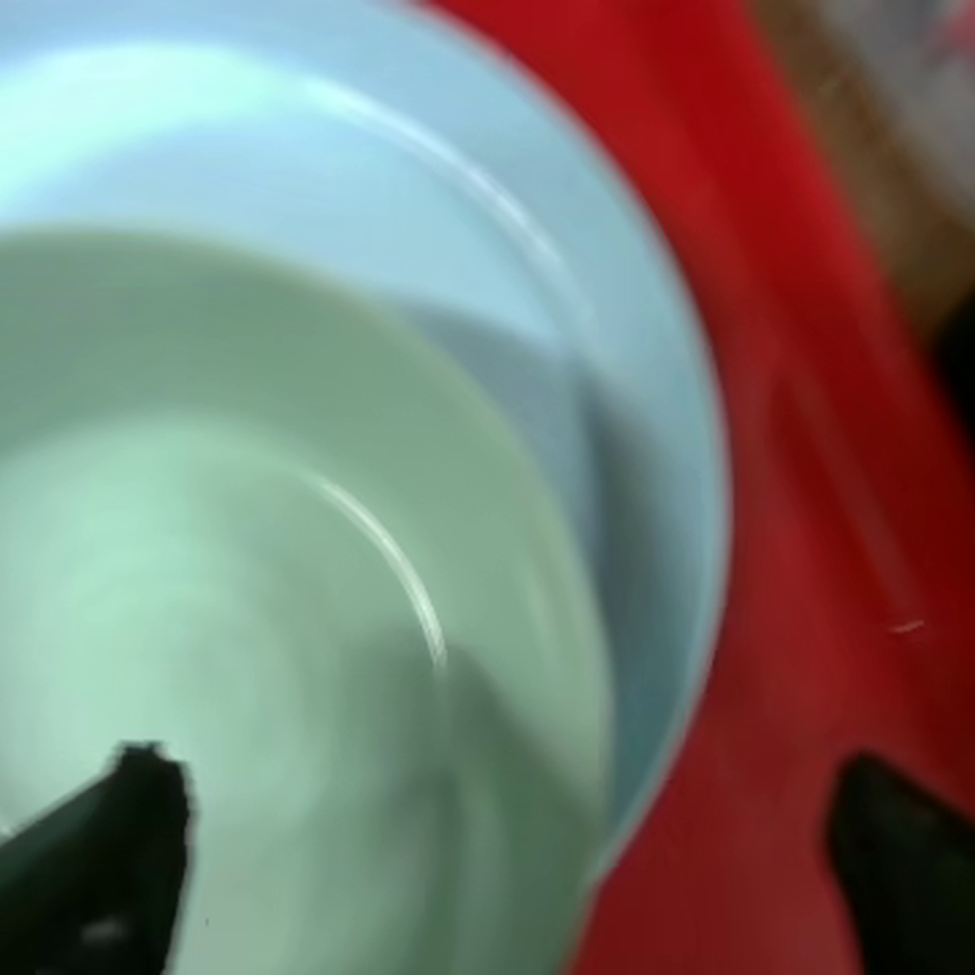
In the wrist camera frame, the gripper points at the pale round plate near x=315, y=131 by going up.
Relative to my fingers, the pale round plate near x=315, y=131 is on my left.
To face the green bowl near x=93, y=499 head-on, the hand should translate 0.069 metres left and 0.007 metres up.
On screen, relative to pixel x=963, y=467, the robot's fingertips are lower.
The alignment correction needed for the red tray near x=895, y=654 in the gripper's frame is 0.071 metres right and 0.026 metres down.
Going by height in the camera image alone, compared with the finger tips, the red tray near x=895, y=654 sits higher.
